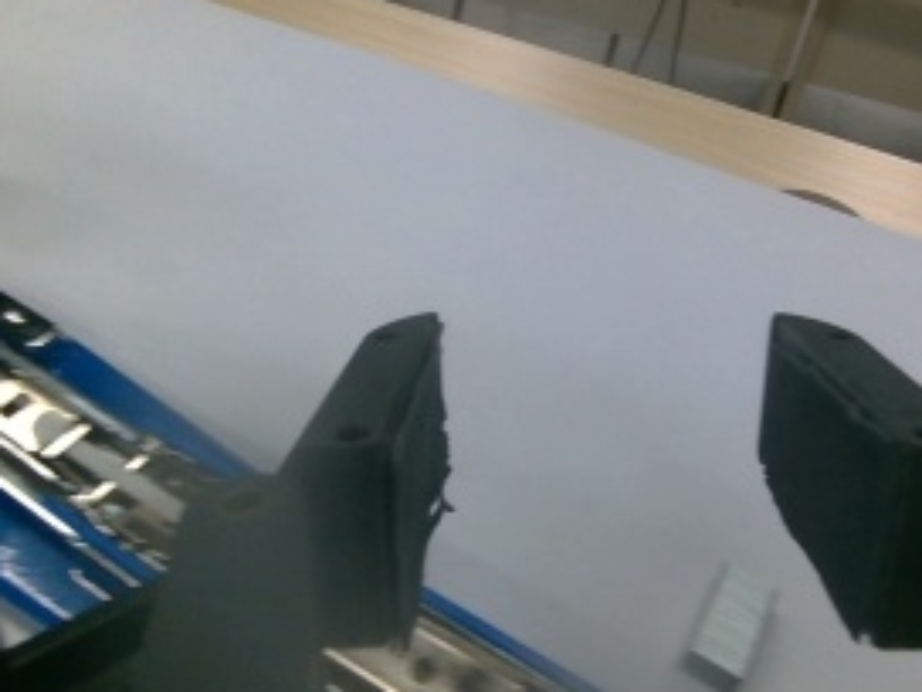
Operator: I'd like the real length of the staples, please.
Robot: Approx. 27 mm
Operator: How wide is the staples, for grasping purposes?
Robot: Approx. 13 mm
Operator: What's the depth of the staples in this frame?
Robot: Approx. 165 mm
Operator: Range to the stapler?
Robot: Approx. 149 mm
